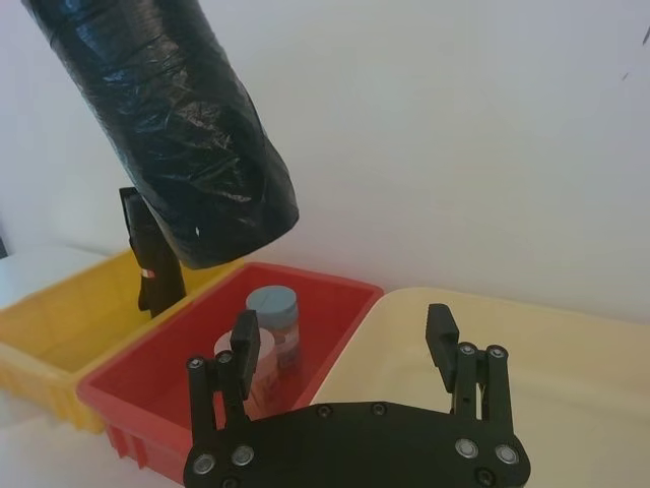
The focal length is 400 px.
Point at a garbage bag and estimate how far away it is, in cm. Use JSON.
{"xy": [147, 63], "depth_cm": 11.4}
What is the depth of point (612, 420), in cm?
34.6
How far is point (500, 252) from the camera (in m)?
0.41
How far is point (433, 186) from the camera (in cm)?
40.9
